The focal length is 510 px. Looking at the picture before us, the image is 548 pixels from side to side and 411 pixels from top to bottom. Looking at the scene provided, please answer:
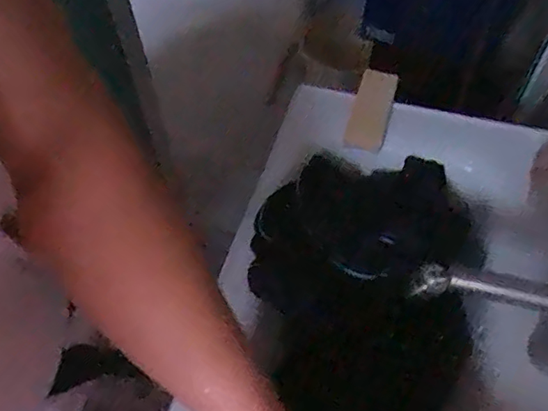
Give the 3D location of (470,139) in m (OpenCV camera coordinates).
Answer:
(0.246, -0.083, 0.629)

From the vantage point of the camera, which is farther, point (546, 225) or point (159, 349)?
point (546, 225)

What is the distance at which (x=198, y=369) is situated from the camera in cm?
30.6

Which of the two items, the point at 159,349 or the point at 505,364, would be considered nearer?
the point at 159,349

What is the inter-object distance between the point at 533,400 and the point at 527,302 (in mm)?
143

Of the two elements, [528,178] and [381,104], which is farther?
[381,104]

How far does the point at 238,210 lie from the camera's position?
579 mm

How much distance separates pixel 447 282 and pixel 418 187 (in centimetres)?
22.3

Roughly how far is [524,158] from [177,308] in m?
0.467

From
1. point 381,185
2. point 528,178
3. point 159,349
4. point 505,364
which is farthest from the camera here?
point 381,185

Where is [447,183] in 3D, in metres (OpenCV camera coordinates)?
(0.217, -0.028, 0.632)

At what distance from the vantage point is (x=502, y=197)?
59.2 centimetres

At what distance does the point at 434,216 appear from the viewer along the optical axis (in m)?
0.610

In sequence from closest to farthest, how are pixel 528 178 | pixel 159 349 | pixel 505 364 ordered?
pixel 159 349 → pixel 505 364 → pixel 528 178

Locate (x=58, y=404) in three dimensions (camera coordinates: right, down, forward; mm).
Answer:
(-172, 158, 424)

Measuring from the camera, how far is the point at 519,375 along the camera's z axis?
0.505 meters

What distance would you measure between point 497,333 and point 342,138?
0.954 ft

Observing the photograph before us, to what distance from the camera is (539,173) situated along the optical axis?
572mm

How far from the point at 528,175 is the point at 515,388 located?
234 millimetres

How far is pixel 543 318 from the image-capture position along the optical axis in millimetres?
487

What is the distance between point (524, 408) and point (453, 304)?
116 mm

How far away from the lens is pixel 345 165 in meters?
0.650

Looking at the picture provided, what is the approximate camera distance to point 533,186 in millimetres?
575
